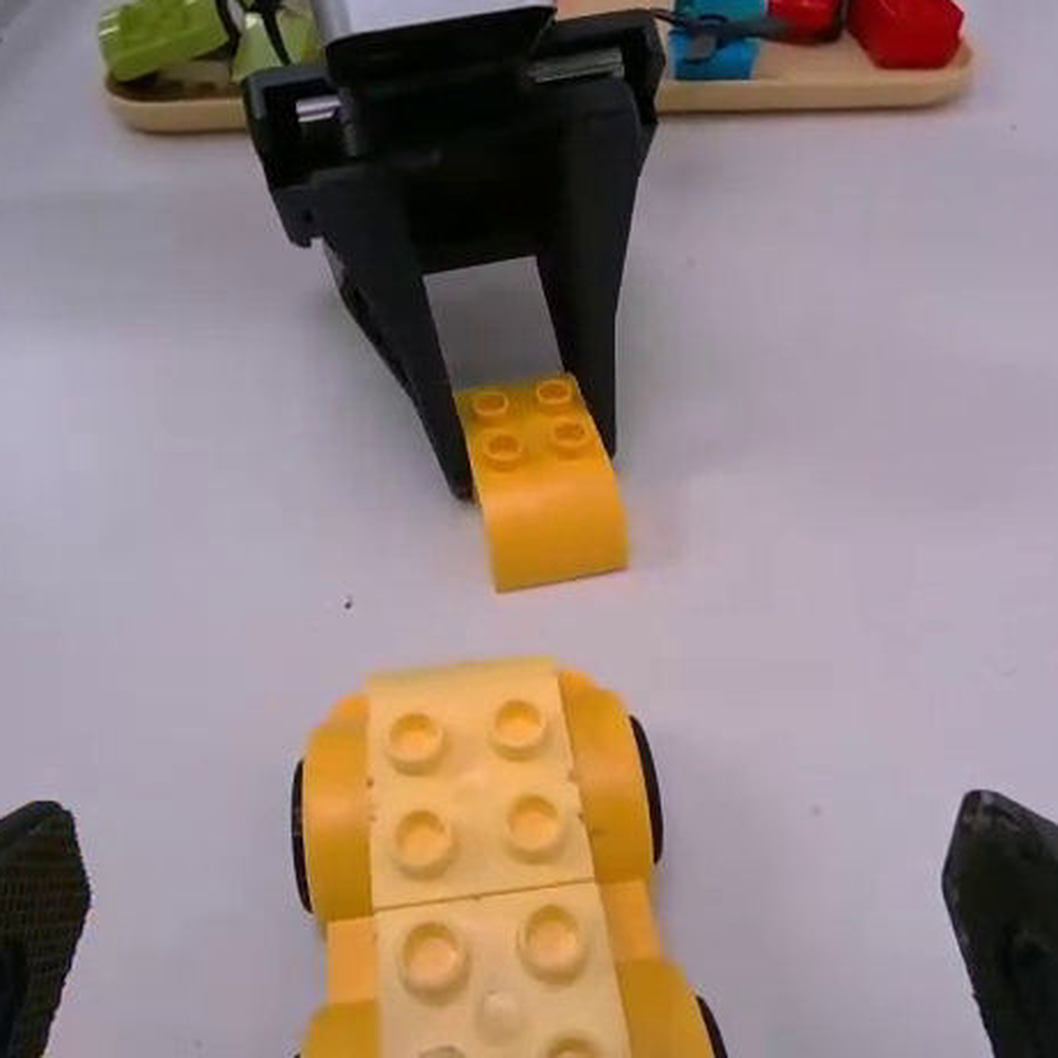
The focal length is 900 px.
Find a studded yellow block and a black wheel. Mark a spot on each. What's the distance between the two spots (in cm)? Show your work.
Studded yellow block: pixel (545, 485), depth ≈ 20.6 cm
Black wheel: pixel (657, 822), depth ≈ 15.4 cm
Difference in the image plane ≈ 6.2 cm
Depth difference = 20.6 − 15.4 = 5.2 cm
Distance = √(difference in the image plane² + depth difference²) = √(6.2² + 5.2²) = 8.1 cm
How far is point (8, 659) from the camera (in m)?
0.20
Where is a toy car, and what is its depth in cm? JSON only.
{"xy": [480, 834], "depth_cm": 13.1}
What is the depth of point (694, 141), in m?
0.36
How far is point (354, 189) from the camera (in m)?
0.20
